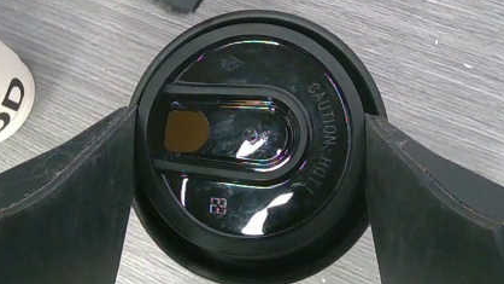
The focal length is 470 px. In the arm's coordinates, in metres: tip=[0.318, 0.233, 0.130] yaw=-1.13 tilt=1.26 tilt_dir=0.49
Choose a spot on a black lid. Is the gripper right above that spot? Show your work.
Black lid: pixel (253, 103)
Where the gripper would land: (248, 129)
Offset right in the image ≈ 0.003 m
Offset up in the image ≈ 0.006 m
Image right, in the arm's axes = (cos(yaw), sin(yaw)) = (cos(-1.13), sin(-1.13)) = (0.427, -0.904)
Image up, in the arm's axes = (-sin(yaw), cos(yaw)) = (0.904, 0.427)
Move = offset right × image right + offset up × image up = 0.003 × (0.427, -0.904) + 0.006 × (0.904, 0.427) = (0.007, 0.000) m
Goal = tip + move = (0.318, 0.233) + (0.007, 0.000) = (0.325, 0.233) m
Distance to move = √(0.007² + 0.000²) = 0.007 m
Lined up (within 0.02 m)? 0.007 < 0.02, so yes
